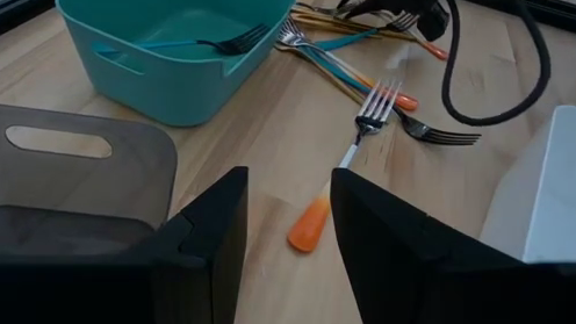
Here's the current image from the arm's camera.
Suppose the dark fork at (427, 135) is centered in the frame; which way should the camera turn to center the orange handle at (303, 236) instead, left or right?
Left.
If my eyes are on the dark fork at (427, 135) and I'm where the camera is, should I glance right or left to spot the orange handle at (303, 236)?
Left.
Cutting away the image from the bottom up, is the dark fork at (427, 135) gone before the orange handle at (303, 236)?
No.
